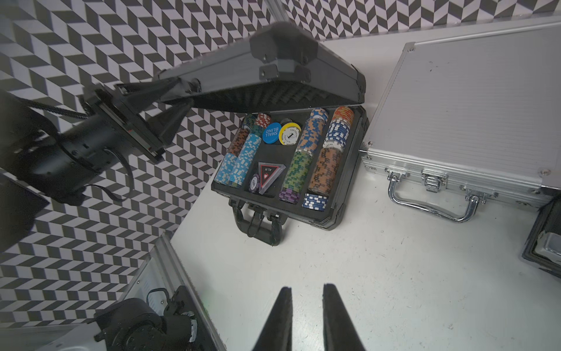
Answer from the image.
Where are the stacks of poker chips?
The stacks of poker chips are in the open black case.
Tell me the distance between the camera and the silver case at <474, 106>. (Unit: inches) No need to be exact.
Approximately 9 in.
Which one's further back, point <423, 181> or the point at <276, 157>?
The point at <276, 157>, I'd say.
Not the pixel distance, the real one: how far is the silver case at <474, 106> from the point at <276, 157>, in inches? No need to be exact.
Around 12 in, point to point.
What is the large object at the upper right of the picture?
It is a silver case with a metal handle.
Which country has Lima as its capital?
Peru
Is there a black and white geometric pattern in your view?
Yes, a black and white geometric pattern covers the area on the left.
